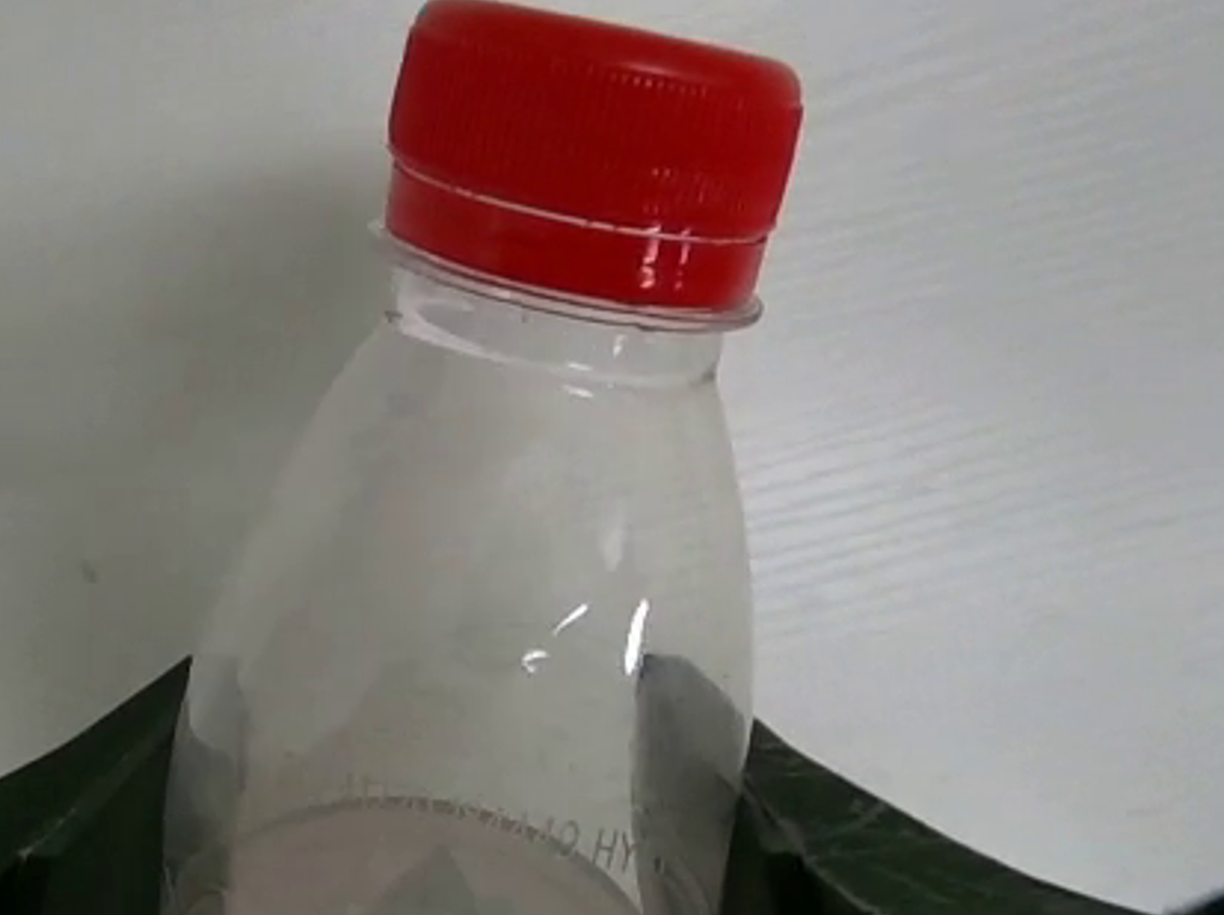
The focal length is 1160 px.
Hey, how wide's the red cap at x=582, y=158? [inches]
About 0.8 in
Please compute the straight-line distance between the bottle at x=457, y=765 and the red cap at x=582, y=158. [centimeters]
About 4.8 cm
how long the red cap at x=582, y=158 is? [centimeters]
About 3.2 cm
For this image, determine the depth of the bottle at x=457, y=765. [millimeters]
About 94 mm
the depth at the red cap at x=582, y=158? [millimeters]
About 85 mm
